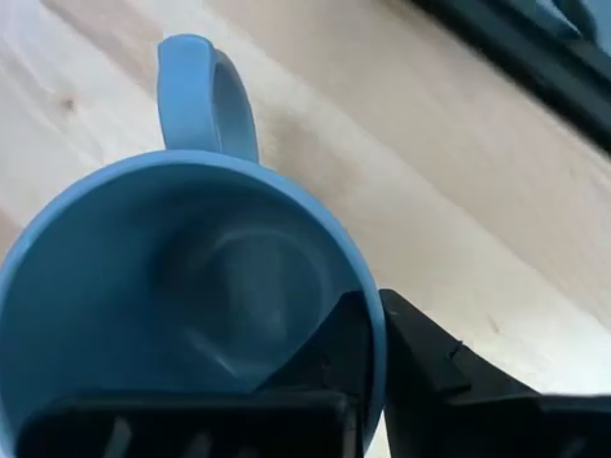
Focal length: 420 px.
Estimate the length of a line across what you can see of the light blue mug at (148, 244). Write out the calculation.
Physical size ≈ 7.1 cm
Edges: (11, 249), (348, 237)
Size in the image = √((348 − 11)² + (249 − 237)²) = 337 px
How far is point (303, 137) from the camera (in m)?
0.178
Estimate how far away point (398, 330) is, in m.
0.080
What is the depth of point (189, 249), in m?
0.136
